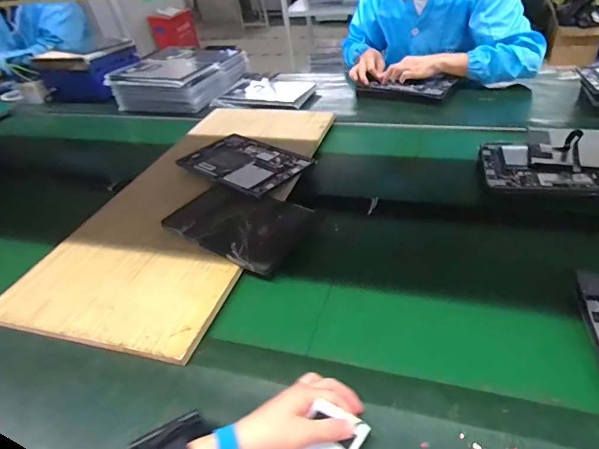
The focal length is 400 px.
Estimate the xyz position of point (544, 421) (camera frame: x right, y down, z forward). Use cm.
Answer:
(25.2, 20.3, 38.9)

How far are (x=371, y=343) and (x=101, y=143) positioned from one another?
3.657ft

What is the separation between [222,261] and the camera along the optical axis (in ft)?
2.094

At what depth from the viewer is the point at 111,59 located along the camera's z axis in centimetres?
136.4

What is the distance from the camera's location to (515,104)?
1.041 m

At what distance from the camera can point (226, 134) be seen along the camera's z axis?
1.011m

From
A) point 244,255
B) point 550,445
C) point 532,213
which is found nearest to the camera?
point 550,445

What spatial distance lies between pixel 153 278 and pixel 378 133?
63.6 cm

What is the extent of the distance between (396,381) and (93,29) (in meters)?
2.059

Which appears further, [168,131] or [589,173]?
[168,131]

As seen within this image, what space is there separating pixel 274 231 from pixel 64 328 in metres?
0.322

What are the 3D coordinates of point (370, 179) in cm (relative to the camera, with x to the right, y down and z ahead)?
(16.1, -10.3, 89.5)

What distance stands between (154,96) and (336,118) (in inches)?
22.97

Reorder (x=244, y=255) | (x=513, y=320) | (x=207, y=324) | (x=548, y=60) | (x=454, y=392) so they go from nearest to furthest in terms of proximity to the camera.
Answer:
(x=454, y=392) → (x=513, y=320) → (x=207, y=324) → (x=244, y=255) → (x=548, y=60)

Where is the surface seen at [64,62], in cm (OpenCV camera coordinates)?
(-75.1, -52.3, 137.2)

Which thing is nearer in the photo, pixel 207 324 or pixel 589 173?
pixel 207 324

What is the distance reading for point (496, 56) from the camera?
3.233 ft

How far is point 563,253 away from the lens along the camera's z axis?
0.710 m

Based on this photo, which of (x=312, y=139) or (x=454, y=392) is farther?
(x=312, y=139)

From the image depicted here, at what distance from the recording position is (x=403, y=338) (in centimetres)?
51.2

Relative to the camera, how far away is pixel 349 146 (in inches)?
39.54

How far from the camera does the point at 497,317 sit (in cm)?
49.9

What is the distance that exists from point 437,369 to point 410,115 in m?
0.702
